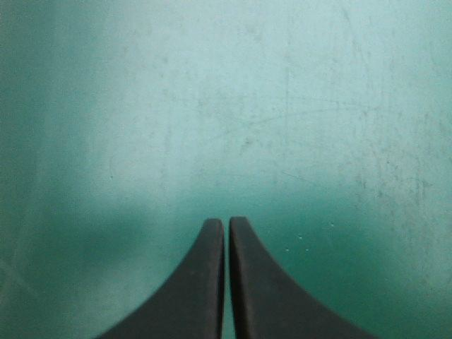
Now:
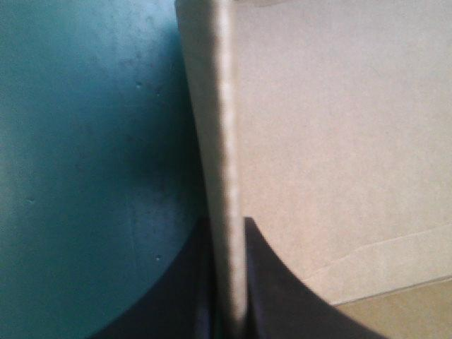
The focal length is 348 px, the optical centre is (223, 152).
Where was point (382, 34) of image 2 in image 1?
out of view
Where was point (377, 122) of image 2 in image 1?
out of view
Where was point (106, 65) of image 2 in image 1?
[362, 151]
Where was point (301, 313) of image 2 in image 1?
on the gripper
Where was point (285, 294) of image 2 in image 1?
on the gripper
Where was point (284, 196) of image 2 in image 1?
out of view
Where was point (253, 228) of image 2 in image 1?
on the gripper
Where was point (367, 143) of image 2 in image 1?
out of view
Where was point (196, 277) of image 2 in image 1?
on the gripper
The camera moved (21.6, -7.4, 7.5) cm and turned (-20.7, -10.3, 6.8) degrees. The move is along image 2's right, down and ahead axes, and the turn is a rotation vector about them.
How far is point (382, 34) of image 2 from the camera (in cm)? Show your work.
Same point in image 1: out of view, so can't triangulate
Depth by eye ≈ 18.1 cm
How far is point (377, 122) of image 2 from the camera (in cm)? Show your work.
Same point in image 1: out of view, so can't triangulate
Depth by eye ≈ 19.1 cm
